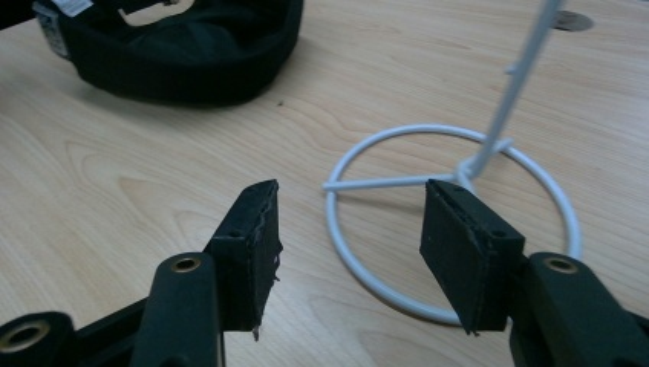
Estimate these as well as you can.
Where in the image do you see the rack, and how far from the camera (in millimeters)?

[470, 170], 164 mm

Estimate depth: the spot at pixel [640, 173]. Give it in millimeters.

199 mm

